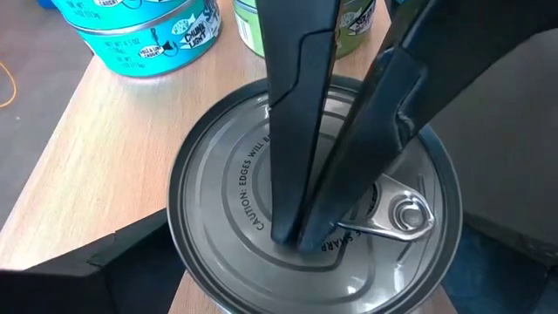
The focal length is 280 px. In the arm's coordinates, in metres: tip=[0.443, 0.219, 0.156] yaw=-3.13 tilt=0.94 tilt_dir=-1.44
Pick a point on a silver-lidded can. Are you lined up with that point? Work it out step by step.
Silver-lidded can: at (219, 175)
Spot straight below the gripper: (307, 208)
Error right in the image ≈ -0.028 m
Error up in the image ≈ 0.004 m
Image right, in the arm's axes = (cos(yaw), sin(yaw)) = (cos(-3.13), sin(-3.13)) = (-1.000, -0.012)
Image up, in the arm's axes = (-sin(yaw), cos(yaw)) = (0.012, -1.000)
Move = error right × image right + error up × image up = -0.028 × (-1.000, -0.012) + 0.004 × (0.012, -1.000) = (0.028, -0.004) m
New position = tip + move = (0.443, 0.219) + (0.028, -0.004) = (0.471, 0.215) m
Length of the move = √(0.028² + (-0.004)²) = 0.028 m
Lined up (within 0.02 m)? 0.028 ≥ 0.02, so no
